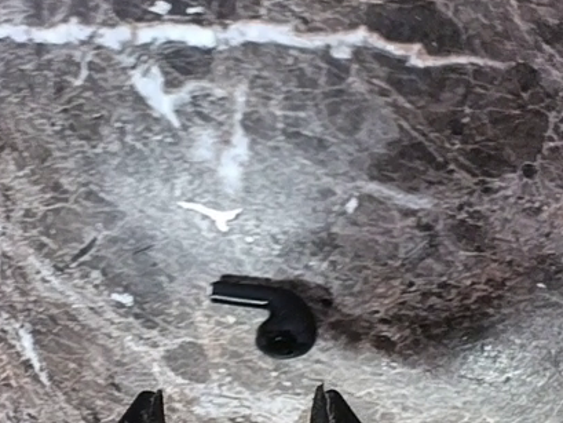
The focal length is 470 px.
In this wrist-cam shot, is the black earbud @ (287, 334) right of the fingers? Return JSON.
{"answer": true}
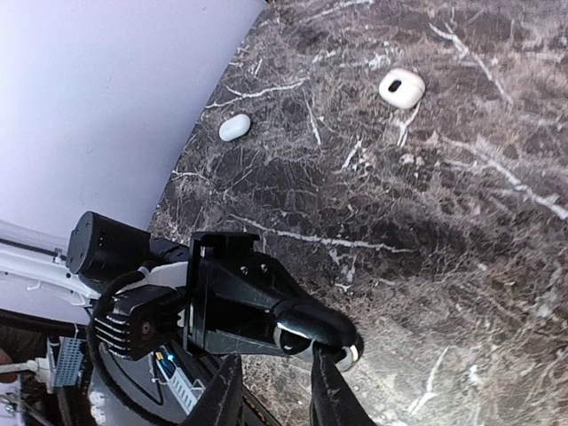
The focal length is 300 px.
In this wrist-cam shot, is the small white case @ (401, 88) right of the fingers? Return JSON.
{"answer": true}
